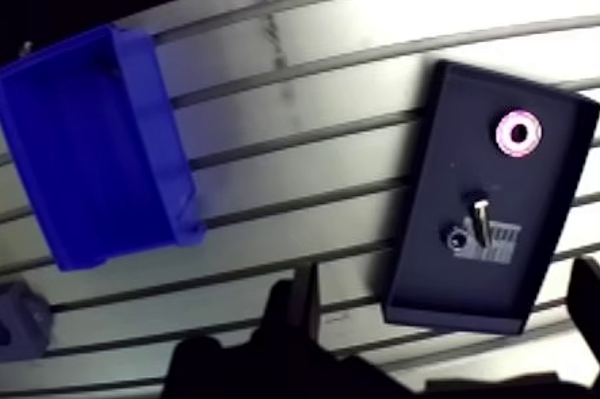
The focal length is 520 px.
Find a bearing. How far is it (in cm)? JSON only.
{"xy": [516, 131], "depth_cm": 37.7}
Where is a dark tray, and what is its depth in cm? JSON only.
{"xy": [459, 309], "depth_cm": 43.4}
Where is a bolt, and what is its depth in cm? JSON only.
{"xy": [477, 211], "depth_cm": 39.4}
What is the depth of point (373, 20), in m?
0.348
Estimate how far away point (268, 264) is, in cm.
42.9
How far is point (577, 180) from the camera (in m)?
0.374
